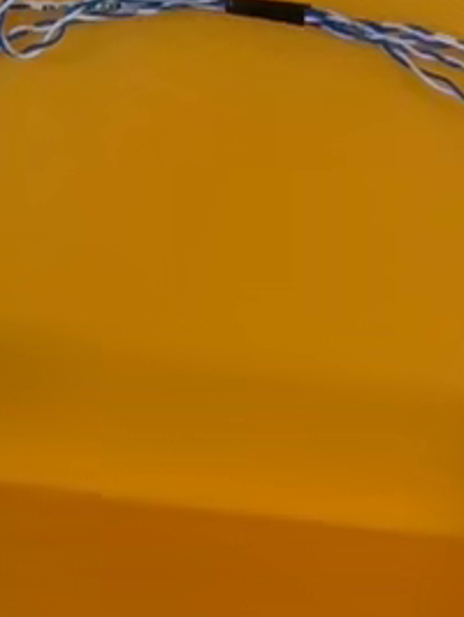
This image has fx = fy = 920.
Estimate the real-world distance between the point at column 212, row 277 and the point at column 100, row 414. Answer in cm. 5.2 centimeters
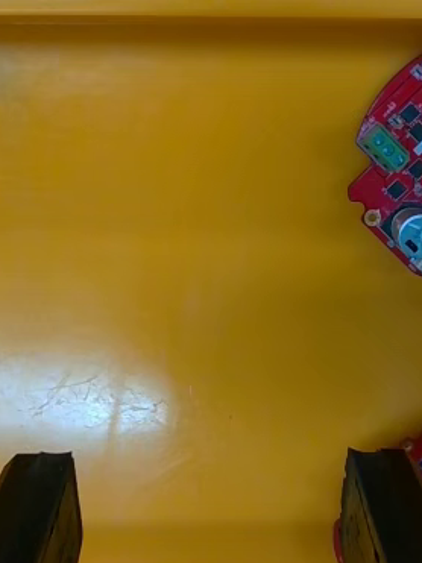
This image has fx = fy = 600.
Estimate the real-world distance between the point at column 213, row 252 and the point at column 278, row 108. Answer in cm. 6.2 centimeters
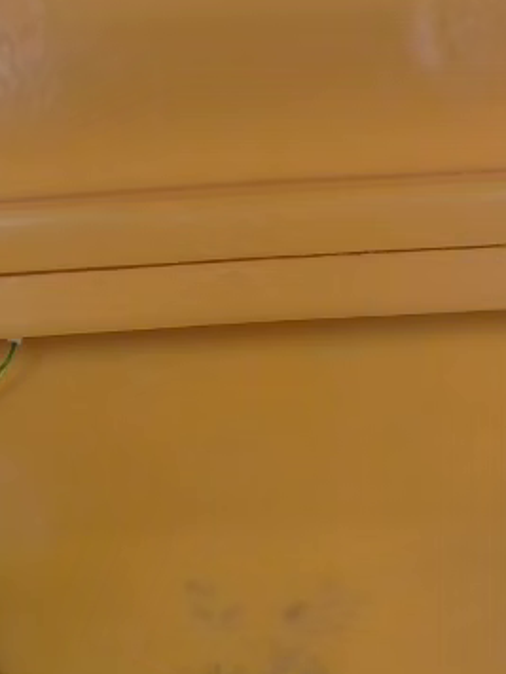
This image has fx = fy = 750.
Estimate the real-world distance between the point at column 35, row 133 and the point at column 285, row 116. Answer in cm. 7.8 centimeters
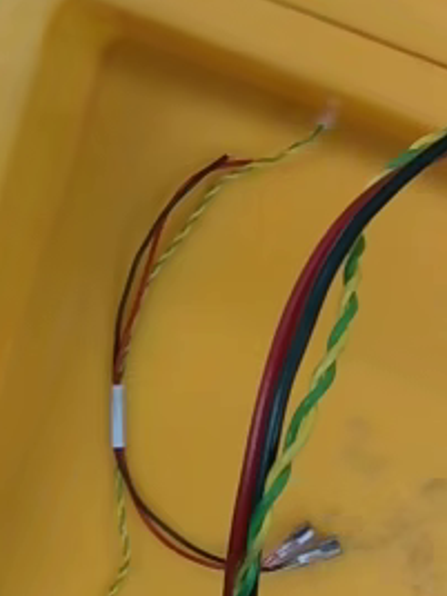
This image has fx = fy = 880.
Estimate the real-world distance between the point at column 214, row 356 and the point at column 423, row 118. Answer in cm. 12.0 centimeters
